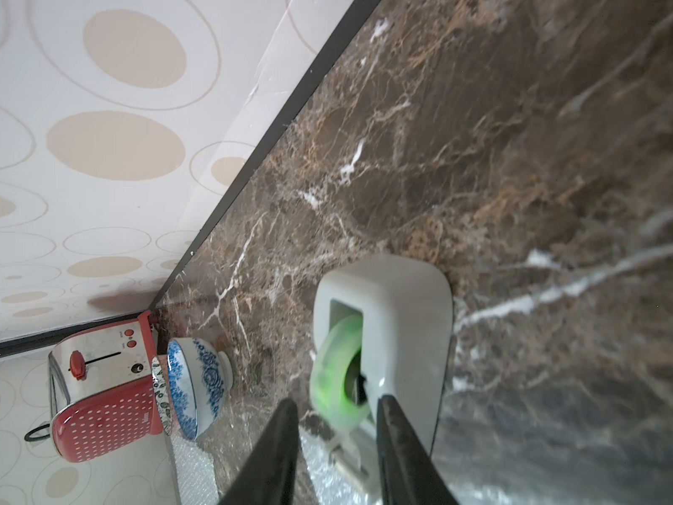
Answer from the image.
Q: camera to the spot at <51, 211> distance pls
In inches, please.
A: 12.6 inches
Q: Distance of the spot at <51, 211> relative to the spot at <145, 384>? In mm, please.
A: 386 millimeters
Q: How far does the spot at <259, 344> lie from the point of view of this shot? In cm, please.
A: 31.0 centimeters
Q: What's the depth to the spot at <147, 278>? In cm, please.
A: 61.9 centimeters
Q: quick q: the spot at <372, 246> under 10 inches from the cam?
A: yes
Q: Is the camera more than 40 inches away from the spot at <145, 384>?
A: no
